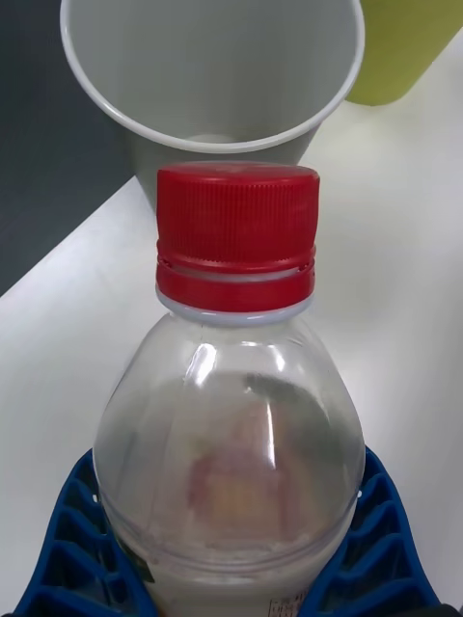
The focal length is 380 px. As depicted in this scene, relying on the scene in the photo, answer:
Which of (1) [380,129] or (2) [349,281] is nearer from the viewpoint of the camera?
(2) [349,281]

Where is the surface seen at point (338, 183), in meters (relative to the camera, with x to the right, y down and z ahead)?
(0.141, -0.165, 0.492)

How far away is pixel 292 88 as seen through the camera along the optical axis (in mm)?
364

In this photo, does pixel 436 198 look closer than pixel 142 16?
No

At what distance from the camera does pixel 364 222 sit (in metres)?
0.483

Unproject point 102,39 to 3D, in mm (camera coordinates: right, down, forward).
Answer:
(-103, -219, 302)

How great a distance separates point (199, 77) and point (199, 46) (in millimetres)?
38

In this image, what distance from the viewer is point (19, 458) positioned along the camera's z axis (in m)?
0.394

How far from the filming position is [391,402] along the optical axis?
0.435 metres

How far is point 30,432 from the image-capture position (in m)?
0.402

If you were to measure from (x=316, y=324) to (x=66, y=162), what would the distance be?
378mm

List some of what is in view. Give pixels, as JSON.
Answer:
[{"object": "plastic bottle", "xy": [232, 405]}]

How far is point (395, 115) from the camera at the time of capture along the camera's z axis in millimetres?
522

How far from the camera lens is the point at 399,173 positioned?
1.648 ft

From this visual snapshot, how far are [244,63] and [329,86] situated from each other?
142mm

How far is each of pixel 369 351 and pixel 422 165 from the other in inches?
10.60

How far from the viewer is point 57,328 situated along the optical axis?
0.426 meters

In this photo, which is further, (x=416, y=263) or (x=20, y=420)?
(x=416, y=263)
